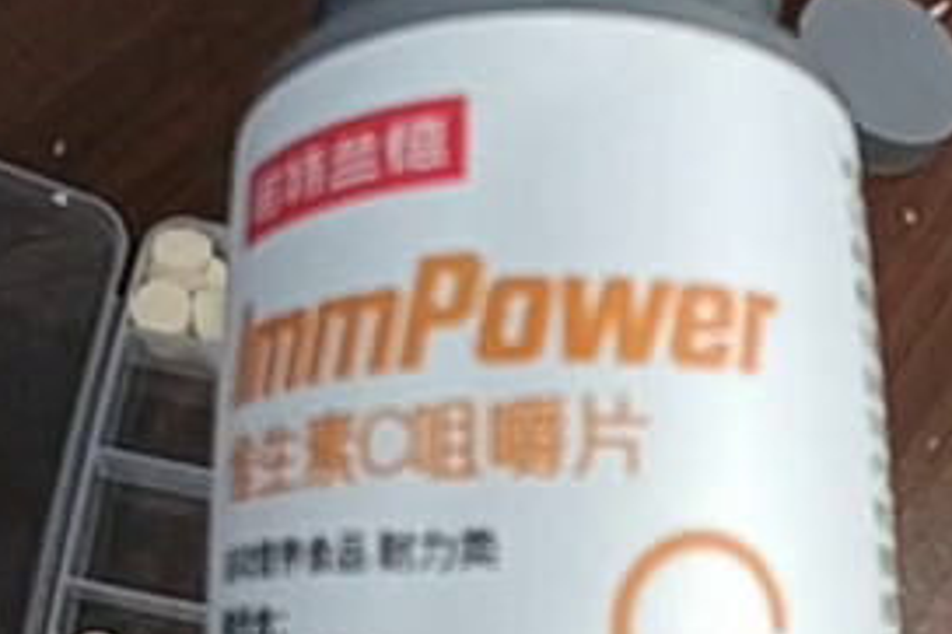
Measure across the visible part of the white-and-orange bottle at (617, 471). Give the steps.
Physical size ≈ 4.5 cm
Opposite edges: (218, 471), (887, 471)
Apparent size = 887 - 218 = 669 px
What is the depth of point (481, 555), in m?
0.064
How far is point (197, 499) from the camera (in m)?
0.227
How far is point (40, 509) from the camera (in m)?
0.218
